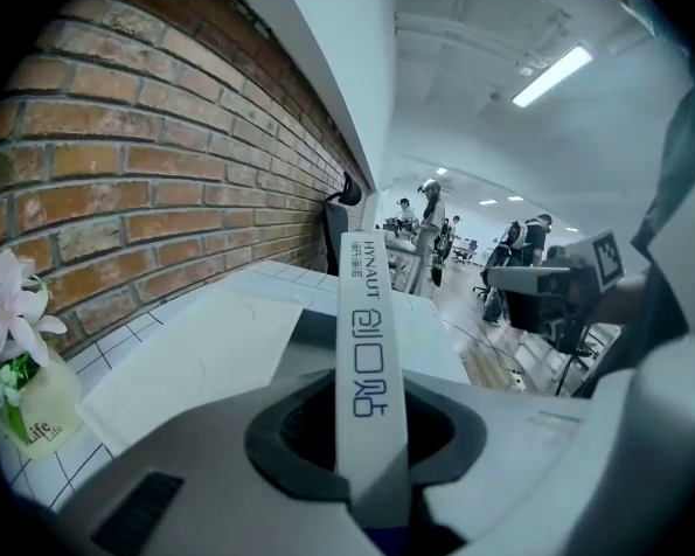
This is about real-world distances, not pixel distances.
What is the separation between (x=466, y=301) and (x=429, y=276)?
1208mm

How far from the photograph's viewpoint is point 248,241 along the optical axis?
1.718ft

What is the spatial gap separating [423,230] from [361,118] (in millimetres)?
1493

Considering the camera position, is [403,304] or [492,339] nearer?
[403,304]

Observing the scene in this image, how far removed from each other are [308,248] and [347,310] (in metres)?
0.97

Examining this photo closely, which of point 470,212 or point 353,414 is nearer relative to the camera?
point 353,414

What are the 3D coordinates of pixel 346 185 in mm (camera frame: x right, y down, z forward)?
(-10, -523, 930)

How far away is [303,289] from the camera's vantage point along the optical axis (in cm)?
47.1

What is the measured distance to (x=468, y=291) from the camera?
3.24 m

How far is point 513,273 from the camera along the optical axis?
0.15m

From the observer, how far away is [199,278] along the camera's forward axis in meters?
0.37

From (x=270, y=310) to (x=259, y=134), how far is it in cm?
52.7

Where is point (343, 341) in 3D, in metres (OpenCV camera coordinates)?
(-0.002, 0.032, 0.087)

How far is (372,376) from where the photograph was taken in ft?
0.25

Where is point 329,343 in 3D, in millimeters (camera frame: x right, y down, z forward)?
(-29, 105, 270)

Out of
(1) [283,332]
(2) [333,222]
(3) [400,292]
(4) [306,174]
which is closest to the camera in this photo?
(1) [283,332]

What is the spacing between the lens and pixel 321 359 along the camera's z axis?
0.820 ft

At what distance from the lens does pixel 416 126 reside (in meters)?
2.30

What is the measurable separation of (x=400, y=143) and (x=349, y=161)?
6.223 feet

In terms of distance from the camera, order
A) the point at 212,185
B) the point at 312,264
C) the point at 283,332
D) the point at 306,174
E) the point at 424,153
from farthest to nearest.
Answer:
the point at 424,153
the point at 312,264
the point at 306,174
the point at 212,185
the point at 283,332

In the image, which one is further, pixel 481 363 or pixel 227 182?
pixel 481 363

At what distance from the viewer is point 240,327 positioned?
0.18 metres

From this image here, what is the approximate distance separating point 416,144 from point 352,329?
11.215 ft
